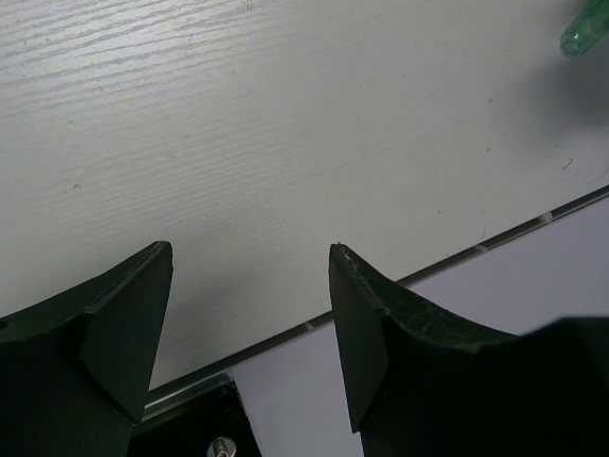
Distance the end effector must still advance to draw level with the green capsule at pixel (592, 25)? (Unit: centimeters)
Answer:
22.1 centimeters
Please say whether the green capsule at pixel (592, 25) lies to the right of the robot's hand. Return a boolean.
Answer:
True
